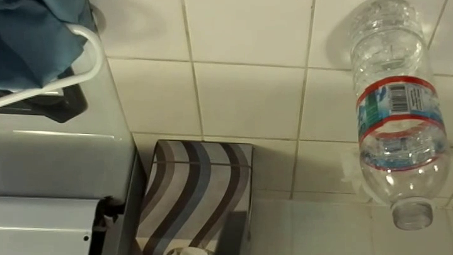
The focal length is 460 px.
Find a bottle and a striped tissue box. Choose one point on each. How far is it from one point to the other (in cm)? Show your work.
Bottle: at (404, 157), depth ~ 30.8 cm
Striped tissue box: at (200, 179), depth ~ 51.8 cm
Offset in the image plane ~ 17.7 cm
Depth offset = 51.8 - 30.8 = 21.0 cm
Total distance = sqrt(offset in the image plane**2 + depth offset**2) = sqrt(17.7**2 + 21.0**2) = 27.5 cm
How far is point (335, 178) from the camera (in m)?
0.61
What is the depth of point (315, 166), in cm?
59.1
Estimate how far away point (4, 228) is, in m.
0.46
